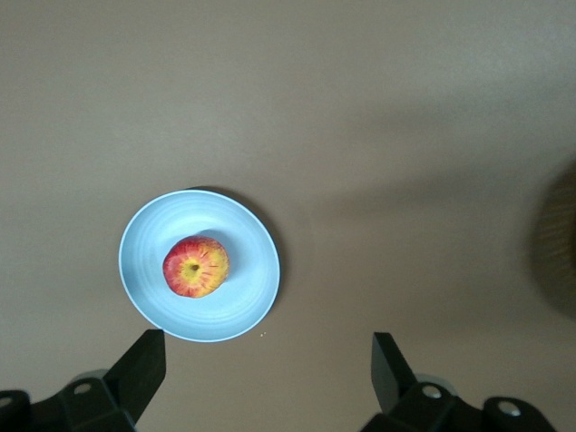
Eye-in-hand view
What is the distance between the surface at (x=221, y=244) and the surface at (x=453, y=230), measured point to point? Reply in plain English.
The distance is about 28.3 centimetres.
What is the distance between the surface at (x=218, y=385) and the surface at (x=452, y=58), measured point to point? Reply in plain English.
The distance is about 51.0 centimetres.
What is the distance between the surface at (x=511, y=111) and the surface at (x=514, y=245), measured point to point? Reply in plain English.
The distance is about 15.9 centimetres.
